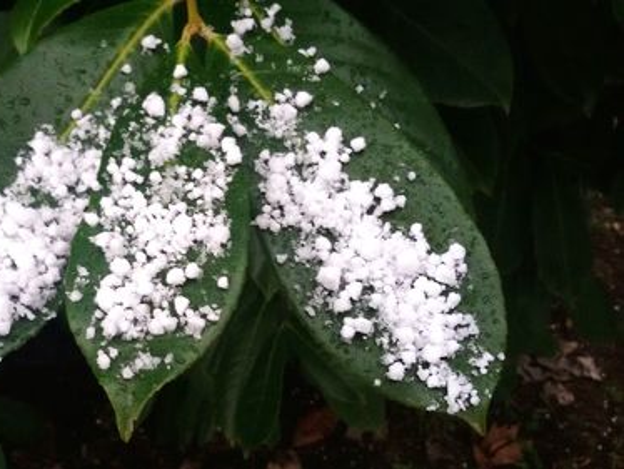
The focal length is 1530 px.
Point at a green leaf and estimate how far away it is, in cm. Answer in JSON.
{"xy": [417, 209], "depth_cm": 45.4}
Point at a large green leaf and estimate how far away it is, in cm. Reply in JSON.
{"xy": [196, 287], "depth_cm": 43.7}
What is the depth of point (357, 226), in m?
0.451
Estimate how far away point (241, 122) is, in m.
0.463
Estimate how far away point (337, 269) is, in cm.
44.5
